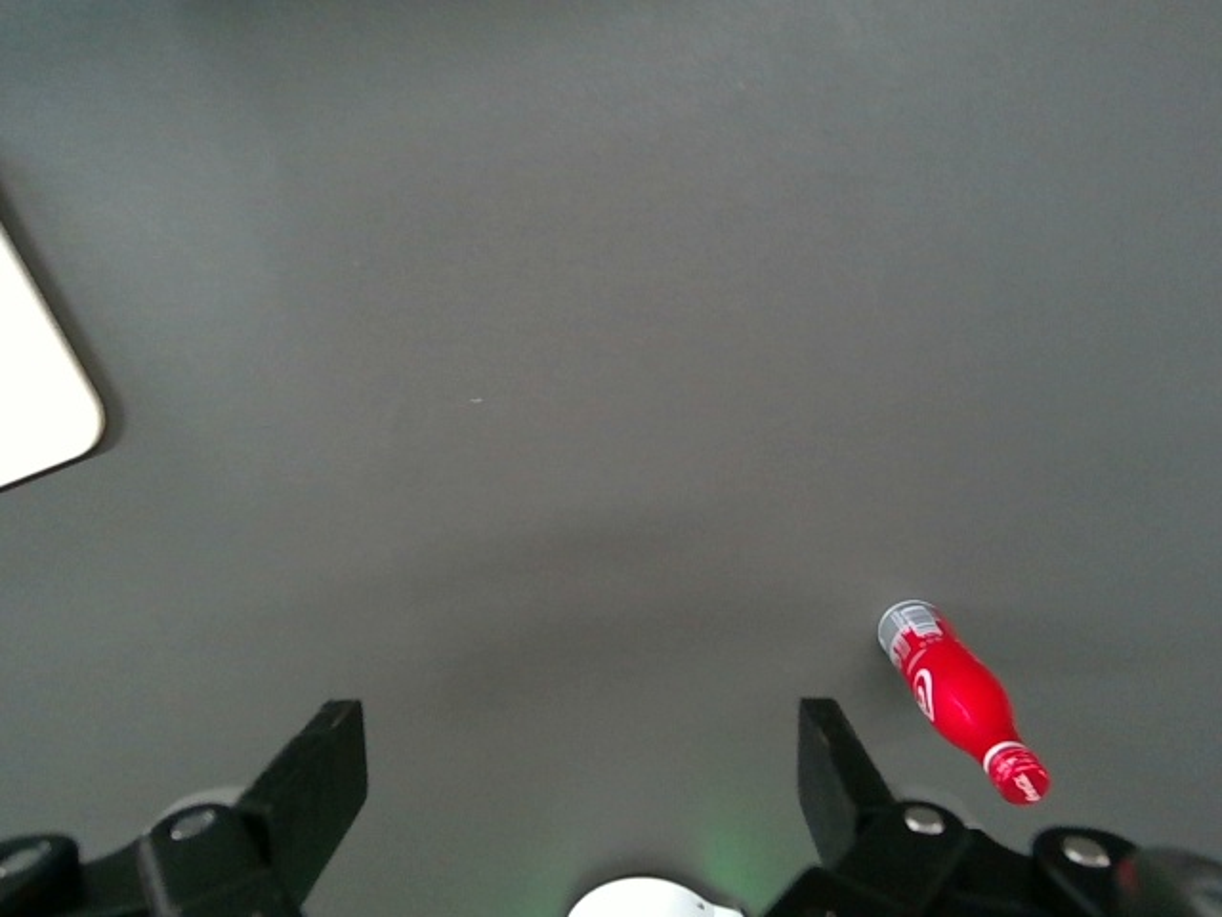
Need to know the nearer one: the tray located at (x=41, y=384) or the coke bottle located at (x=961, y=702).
The coke bottle.

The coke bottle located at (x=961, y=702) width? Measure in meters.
Approximately 0.051 m.

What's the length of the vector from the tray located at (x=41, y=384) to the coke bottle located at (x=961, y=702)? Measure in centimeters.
Approximately 68.5 cm.

